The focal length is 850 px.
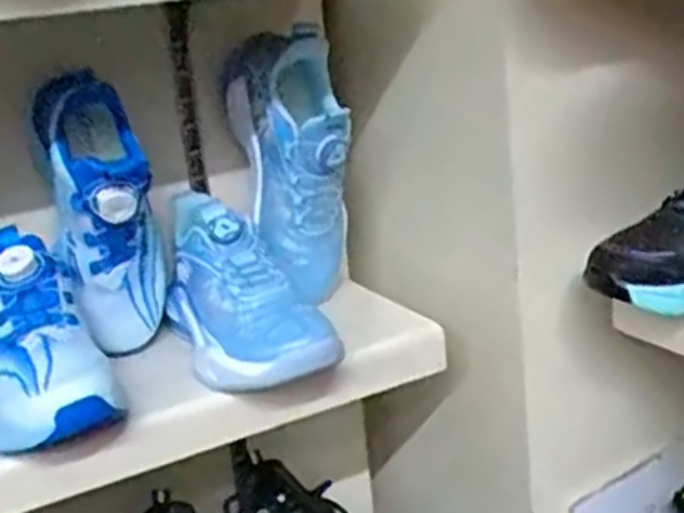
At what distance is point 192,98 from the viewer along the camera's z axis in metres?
0.760

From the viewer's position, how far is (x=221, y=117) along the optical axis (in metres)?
0.777

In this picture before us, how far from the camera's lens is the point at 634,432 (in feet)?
2.550

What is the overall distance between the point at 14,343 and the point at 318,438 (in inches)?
14.56

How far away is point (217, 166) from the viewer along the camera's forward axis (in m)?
0.791

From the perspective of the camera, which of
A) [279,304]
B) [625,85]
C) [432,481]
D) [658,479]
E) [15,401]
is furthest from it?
[432,481]

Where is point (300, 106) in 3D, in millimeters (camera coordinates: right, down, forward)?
(-36, -131, 742)

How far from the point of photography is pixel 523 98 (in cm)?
64.9

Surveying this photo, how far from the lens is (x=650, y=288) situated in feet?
2.055

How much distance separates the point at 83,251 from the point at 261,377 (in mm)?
174

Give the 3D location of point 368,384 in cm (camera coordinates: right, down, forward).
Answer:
(2.2, 10.4, 69.3)

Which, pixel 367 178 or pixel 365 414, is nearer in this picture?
pixel 367 178

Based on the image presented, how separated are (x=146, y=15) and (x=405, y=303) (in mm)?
375

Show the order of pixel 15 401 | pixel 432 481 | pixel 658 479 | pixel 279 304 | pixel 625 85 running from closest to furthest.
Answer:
1. pixel 15 401
2. pixel 279 304
3. pixel 625 85
4. pixel 658 479
5. pixel 432 481

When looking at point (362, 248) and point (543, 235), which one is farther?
point (362, 248)

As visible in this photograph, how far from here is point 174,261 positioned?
733 millimetres

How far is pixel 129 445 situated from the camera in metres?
0.598

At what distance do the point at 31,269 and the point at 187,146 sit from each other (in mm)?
211

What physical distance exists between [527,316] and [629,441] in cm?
18.3

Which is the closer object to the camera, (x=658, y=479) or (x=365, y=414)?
(x=658, y=479)

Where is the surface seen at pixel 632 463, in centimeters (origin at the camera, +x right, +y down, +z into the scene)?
(26.2, 18.7, 78.4)

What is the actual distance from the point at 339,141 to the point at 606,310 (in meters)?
0.266

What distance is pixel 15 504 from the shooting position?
22.66 inches
